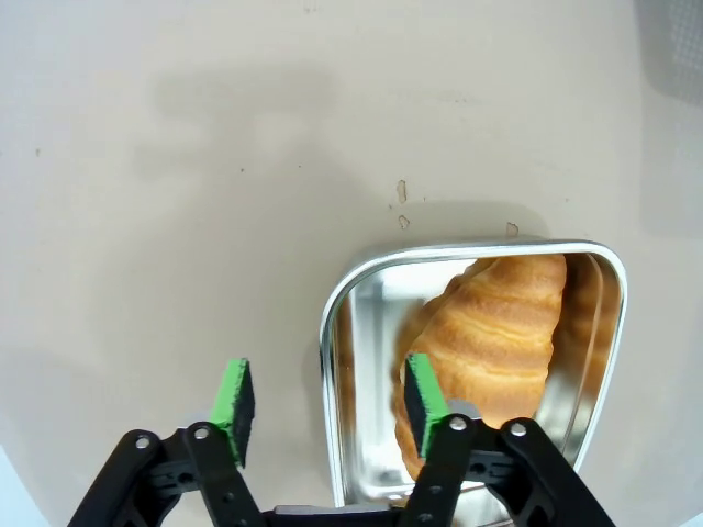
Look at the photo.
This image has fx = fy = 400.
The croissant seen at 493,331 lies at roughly 161 millimetres from the camera.
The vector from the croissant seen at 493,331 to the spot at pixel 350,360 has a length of 72 millimetres.
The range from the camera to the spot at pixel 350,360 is 194 millimetres.
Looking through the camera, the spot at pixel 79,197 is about 167 millimetres away.
